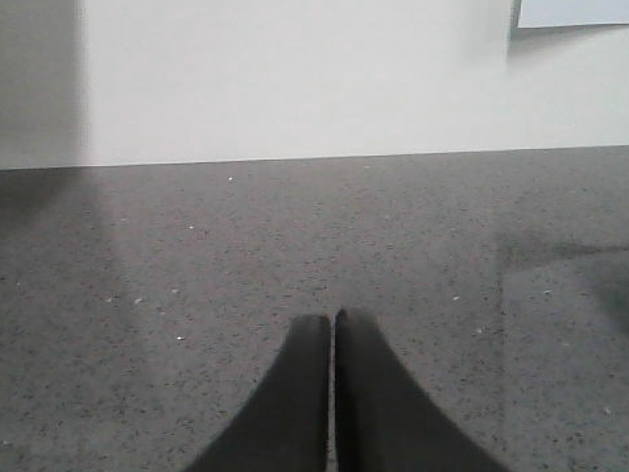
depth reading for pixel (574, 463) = 25.9 centimeters.
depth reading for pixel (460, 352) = 32.9 centimeters.
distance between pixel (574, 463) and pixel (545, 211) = 26.2 centimeters.
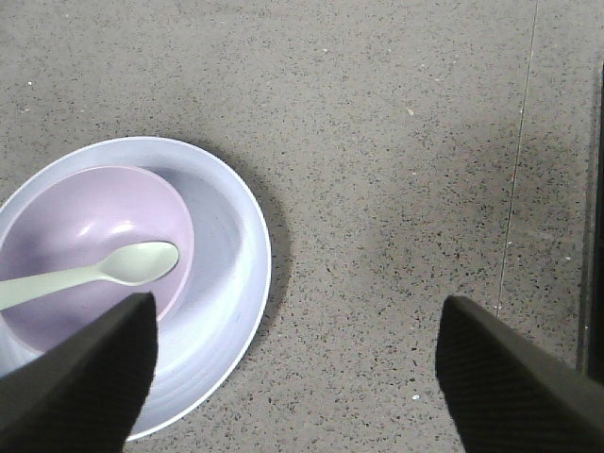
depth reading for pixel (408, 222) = 36.1 centimeters.
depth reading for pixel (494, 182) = 37.0 centimeters.
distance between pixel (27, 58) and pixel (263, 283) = 35.4 centimeters.
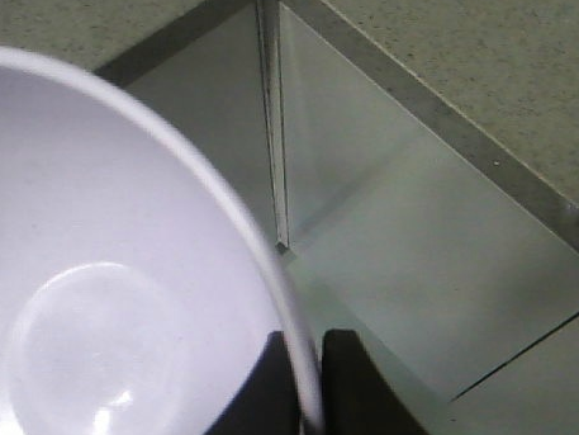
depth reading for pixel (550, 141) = 44.3 centimeters.
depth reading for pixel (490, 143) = 45.6 centimeters.
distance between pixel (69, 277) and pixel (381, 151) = 49.3 centimeters.
